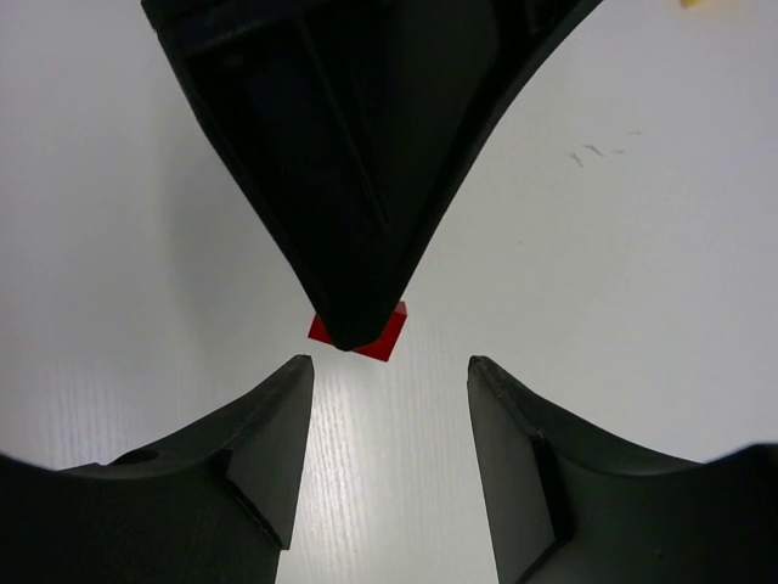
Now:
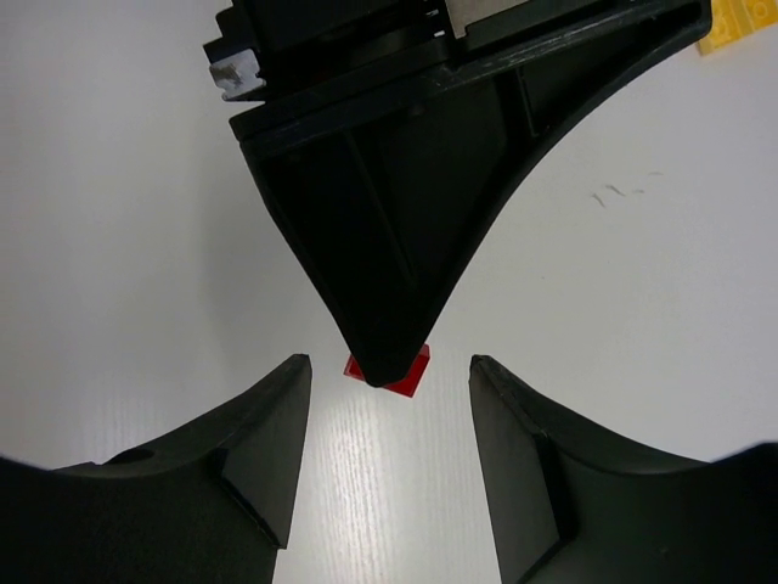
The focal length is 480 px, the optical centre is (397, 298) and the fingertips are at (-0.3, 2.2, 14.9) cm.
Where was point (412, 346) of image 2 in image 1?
[386, 302]
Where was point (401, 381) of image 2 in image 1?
[374, 343]
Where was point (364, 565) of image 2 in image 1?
[337, 543]
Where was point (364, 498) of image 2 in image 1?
[335, 474]
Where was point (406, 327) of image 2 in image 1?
[379, 280]
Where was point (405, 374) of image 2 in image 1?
[378, 335]
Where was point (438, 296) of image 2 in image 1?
[415, 243]
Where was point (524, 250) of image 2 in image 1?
[500, 213]
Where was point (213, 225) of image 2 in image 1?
[173, 187]
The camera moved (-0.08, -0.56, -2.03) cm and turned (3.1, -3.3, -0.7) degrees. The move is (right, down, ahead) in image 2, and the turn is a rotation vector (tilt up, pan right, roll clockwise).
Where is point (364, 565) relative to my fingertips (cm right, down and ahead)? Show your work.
Match in image 1: (337, 543)
Lens distortion: small, but the parallax is too slight for a reliable depth
Depth by eye ~ 33.1 cm
Right of the camera ~ -2.4 cm
Down from the camera ~ 18.6 cm
Offset = (right, down, depth) - fingertips = (-2.4, 18.6, 33.1) - (-0.3, 2.2, 14.9) = (-2.1, 16.4, 18.2) cm
If I closed now, would that point be between the fingertips? no
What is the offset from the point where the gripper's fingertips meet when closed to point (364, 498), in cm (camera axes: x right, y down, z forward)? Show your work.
Match in image 1: (335, 474)
Lens distortion: small
With the camera's turn undone = (335, 474) rotated by (-3.1, 3.3, 0.7) degrees = (360, 502)
Disparity in x = 360 - 364 = -4 px, too small to triangulate
Depth by eye ~ 33.3 cm
Right of the camera ~ -2.4 cm
Down from the camera ~ 14.0 cm
Offset = (right, down, depth) - fingertips = (-2.4, 14.0, 33.3) - (-0.3, 2.2, 14.9) = (-2.1, 11.8, 18.4) cm
If I closed now, would that point be between the fingertips? no
